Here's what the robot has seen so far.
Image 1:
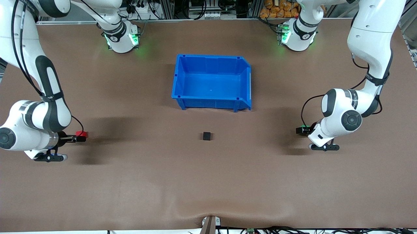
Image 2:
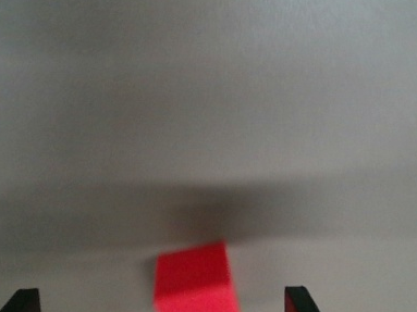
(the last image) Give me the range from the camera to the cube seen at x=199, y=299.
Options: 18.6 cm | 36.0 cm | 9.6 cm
18.6 cm
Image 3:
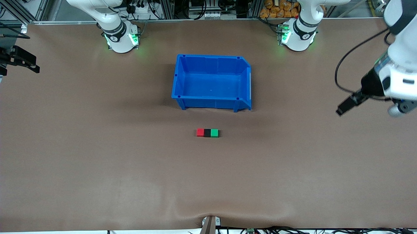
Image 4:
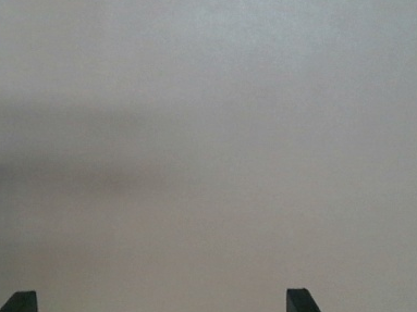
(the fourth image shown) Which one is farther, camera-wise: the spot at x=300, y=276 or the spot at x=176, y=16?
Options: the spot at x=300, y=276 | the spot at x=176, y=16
the spot at x=300, y=276
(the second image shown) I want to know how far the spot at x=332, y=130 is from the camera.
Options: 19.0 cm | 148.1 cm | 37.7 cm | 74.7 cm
19.0 cm
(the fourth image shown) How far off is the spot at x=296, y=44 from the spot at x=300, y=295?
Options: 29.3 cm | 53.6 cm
53.6 cm
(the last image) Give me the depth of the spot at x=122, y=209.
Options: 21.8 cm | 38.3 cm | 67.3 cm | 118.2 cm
67.3 cm
